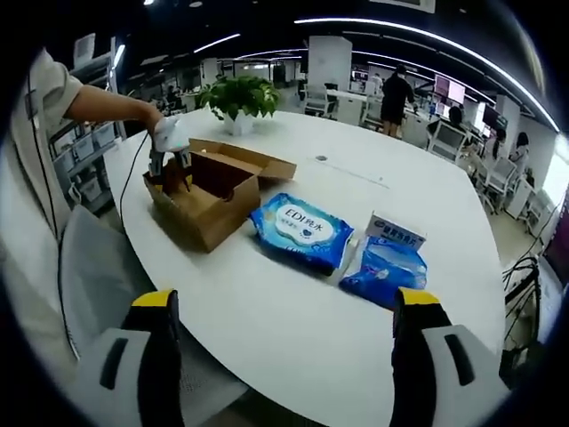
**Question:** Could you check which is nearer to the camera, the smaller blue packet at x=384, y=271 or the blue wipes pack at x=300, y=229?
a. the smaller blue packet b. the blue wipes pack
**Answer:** a

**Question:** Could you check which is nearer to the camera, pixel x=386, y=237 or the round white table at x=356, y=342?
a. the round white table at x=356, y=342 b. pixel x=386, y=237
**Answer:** a

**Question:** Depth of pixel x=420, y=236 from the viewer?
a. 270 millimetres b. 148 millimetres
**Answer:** a

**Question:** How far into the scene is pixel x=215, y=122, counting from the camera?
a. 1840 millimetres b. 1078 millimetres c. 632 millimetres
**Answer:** b

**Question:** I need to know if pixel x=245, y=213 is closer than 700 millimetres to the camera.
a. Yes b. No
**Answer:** a

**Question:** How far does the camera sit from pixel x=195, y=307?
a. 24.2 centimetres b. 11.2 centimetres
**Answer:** a

